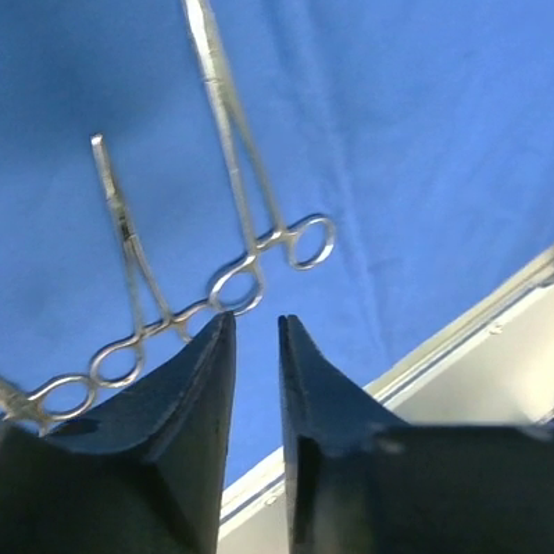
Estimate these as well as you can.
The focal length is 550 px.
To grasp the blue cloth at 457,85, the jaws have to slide right.
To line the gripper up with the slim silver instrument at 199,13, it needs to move 20 mm left.
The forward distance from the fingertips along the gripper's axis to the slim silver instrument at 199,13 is 82 mm.
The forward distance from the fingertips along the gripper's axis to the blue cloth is 140 mm.
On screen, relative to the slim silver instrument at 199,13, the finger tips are lower.
